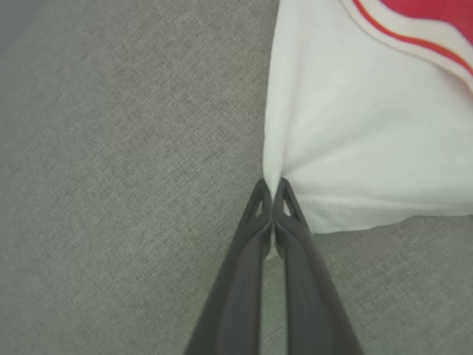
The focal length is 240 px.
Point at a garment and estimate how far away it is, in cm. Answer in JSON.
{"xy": [389, 149], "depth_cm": 11.5}
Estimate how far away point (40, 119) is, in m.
0.168
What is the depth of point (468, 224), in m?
0.113
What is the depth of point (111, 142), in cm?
15.1
